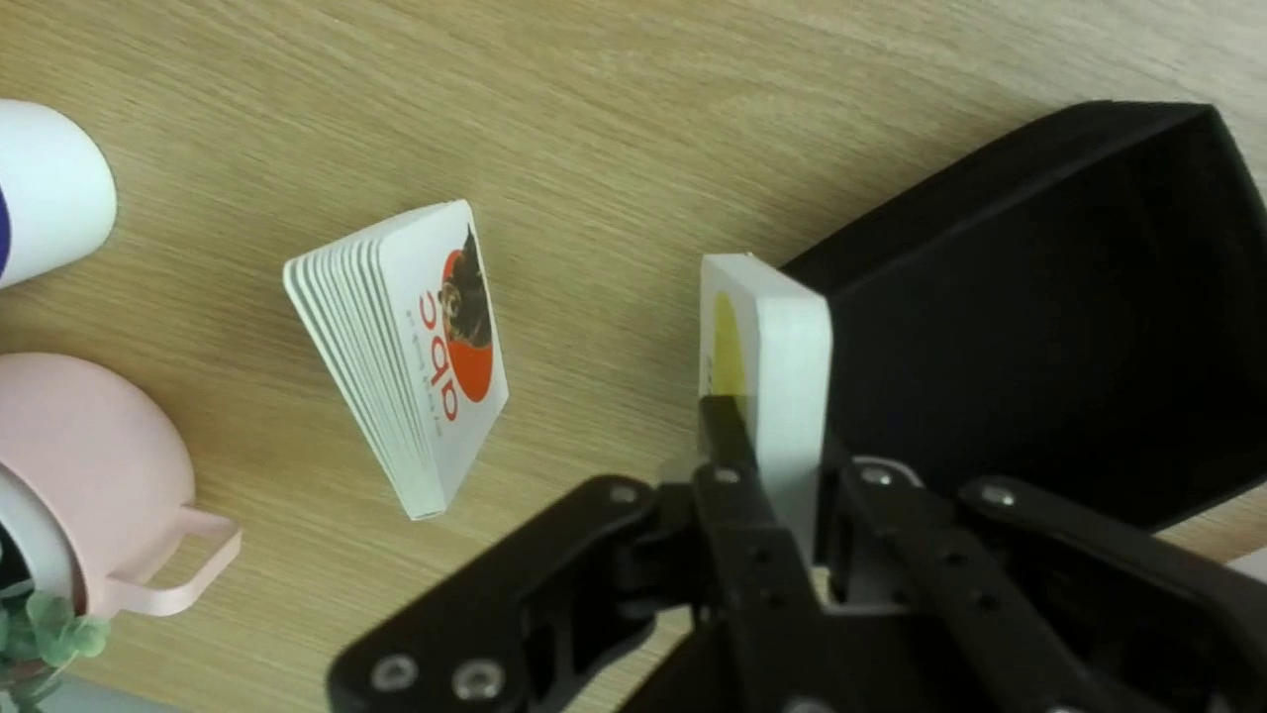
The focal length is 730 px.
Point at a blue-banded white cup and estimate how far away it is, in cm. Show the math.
Location: (54, 188)
Edges: (58, 112), (58, 267)
Span in pixels = 267 − 112 = 155 px
Real span ≈ 6.1 cm
Distance = focal length × real span / span in pixels = 730 × 6.1 / 155 = 28.7 cm
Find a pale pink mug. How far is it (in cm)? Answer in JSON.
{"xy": [110, 437], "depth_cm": 29.7}
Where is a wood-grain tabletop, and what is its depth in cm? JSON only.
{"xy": [574, 149], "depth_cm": 29.1}
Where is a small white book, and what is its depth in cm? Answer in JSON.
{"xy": [445, 348], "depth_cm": 25.1}
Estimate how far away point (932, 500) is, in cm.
12.2
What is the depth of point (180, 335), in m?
0.33
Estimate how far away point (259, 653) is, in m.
0.39
